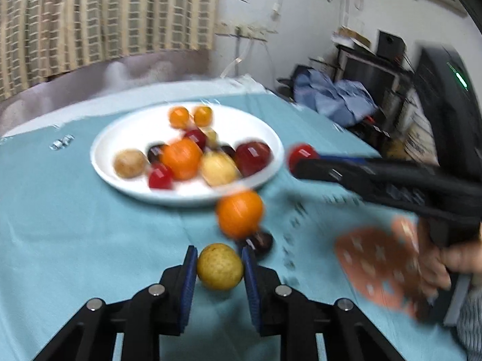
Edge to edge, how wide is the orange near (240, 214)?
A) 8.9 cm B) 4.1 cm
B)

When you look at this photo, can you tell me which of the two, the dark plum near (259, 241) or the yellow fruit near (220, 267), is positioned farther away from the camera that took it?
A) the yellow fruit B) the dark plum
B)

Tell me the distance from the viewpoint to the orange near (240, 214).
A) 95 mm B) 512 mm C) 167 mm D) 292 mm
C)

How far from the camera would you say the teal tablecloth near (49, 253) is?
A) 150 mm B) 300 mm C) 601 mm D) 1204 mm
A)

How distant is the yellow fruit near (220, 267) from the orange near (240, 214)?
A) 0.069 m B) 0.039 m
A)

